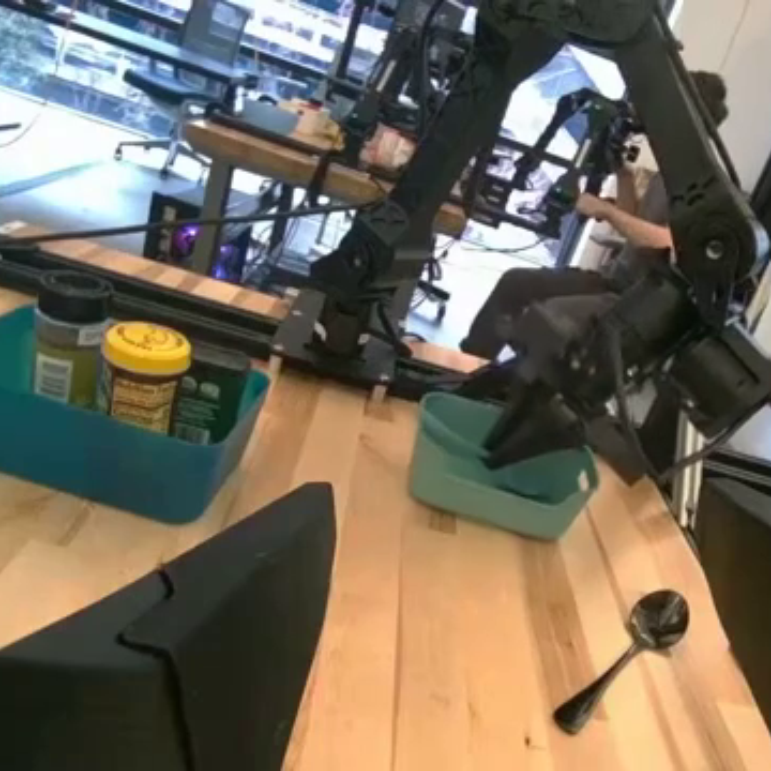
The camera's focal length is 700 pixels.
Moving the gripper 740 mm ahead, are its fingertips carried past the metal spoon at (658, 622)? True or false? Answer: true
As pictured, are the gripper fingers to the left or the right of the metal spoon at (658, 622)? Answer: left
Assume the gripper stays where it is. Does the teal bin at (11, 431) need to move right to align with it? True or false? Answer: true
To get to the metal spoon at (658, 622), does the teal bin at (11, 431) need to travel up or down in the frame? Answer: down
